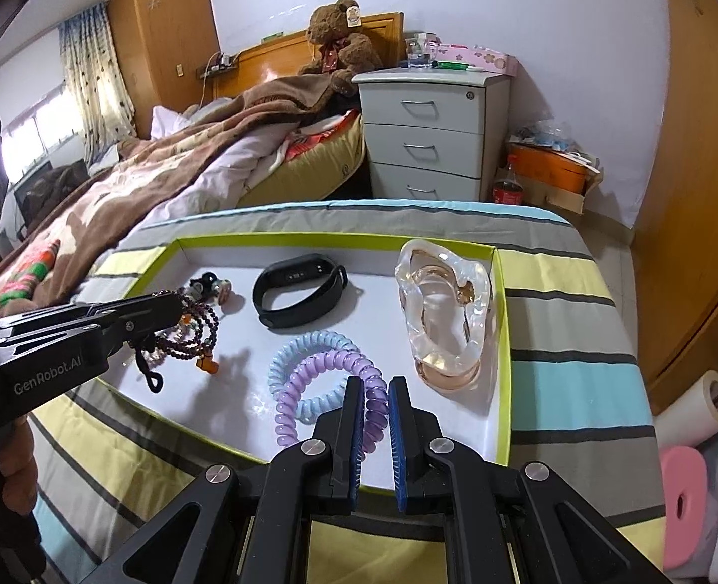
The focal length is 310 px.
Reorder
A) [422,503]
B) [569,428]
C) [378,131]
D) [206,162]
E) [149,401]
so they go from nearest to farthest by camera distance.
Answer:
[422,503]
[569,428]
[149,401]
[206,162]
[378,131]

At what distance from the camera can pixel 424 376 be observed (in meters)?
0.152

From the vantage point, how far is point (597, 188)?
925 mm

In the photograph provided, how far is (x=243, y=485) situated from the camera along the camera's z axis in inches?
2.52

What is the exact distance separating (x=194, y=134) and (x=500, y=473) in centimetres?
130.0

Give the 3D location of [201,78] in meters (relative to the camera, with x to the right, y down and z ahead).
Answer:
(-1.086, -1.474, 1.536)

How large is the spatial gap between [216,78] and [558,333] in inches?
92.35

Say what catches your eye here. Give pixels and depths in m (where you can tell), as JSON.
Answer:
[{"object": "black wristband", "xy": [300, 288], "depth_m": 0.226}, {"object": "blue coil hair tie", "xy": [302, 352]}, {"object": "purple coil hair tie", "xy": [324, 373]}]

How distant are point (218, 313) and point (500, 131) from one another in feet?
3.415

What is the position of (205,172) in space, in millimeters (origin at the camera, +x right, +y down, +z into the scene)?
(-354, -277, 615)

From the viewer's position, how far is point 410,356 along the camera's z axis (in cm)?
17.3

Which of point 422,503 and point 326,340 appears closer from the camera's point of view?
point 422,503

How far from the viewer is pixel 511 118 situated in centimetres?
97.0

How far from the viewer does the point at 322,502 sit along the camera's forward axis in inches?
2.40

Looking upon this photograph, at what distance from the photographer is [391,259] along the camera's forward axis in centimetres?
21.4

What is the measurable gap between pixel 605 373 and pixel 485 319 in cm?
9.5

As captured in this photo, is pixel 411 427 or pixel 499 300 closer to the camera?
pixel 411 427

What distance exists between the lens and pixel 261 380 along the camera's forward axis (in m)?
0.173
